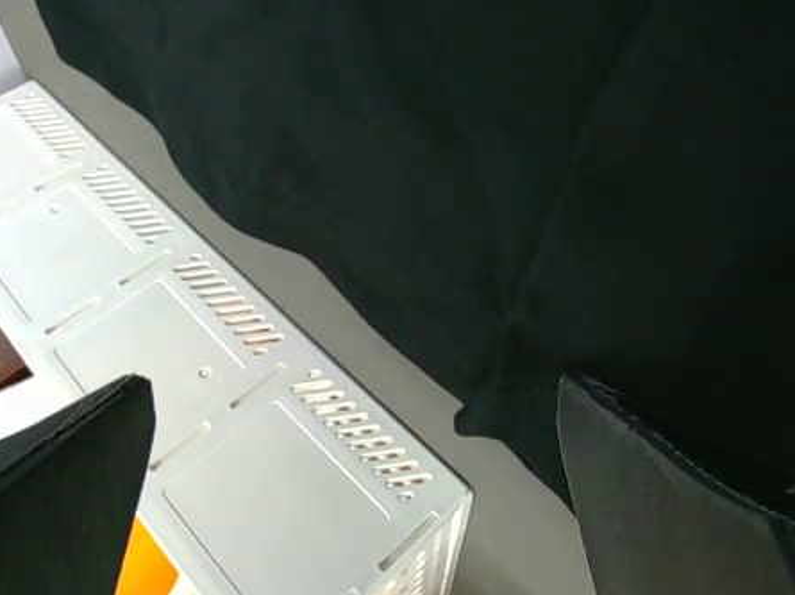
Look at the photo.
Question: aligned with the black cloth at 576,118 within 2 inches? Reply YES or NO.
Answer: NO

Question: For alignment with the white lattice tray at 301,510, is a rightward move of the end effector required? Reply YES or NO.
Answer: NO

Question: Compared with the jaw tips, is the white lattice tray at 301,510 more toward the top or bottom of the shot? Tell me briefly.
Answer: The white lattice tray at 301,510 is nearer the bottom of the shot than the jaw tips.

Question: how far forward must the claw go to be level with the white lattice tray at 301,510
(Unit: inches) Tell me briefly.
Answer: Approximately 0.6 inches.

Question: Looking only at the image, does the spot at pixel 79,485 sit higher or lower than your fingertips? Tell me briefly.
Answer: In the image, the spot at pixel 79,485 appears lower than the fingertips.

